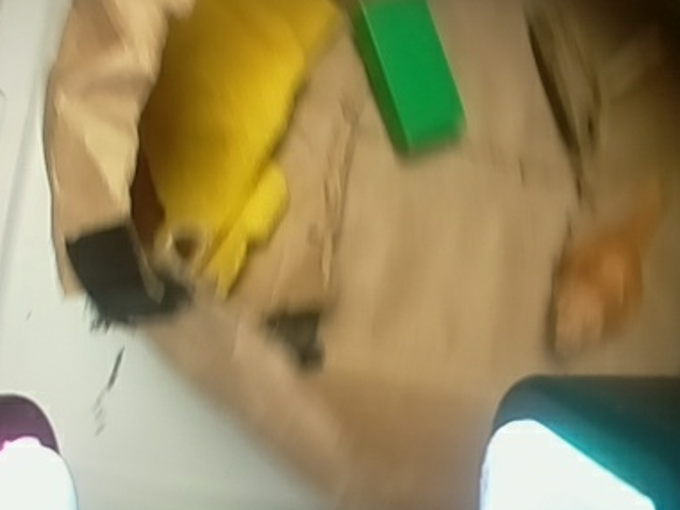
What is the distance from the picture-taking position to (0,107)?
0.792 ft

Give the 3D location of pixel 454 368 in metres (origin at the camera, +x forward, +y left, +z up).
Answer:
(0.250, -0.047, -0.046)

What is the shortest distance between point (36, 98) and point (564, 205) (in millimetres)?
235

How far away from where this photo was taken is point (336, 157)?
249 mm

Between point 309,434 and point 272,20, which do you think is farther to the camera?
point 272,20

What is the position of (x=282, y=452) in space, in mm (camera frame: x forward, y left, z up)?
(130, 12, -43)

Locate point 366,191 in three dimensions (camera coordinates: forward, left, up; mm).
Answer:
(253, -12, 27)

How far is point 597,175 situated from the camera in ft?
0.849

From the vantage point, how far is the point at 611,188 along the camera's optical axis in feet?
0.848

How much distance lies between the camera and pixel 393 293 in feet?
0.825

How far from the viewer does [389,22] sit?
0.776ft

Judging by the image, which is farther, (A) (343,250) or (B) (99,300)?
(A) (343,250)

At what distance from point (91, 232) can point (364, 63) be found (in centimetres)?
16.1

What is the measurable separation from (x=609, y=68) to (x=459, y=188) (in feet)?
0.259

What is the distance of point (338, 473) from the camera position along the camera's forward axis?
0.126m

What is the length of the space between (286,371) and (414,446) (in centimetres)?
12.3

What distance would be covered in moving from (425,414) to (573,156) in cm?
12.5

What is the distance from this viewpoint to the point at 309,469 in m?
0.129

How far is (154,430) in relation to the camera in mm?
241

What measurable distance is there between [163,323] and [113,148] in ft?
0.141

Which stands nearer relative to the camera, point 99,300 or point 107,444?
point 99,300
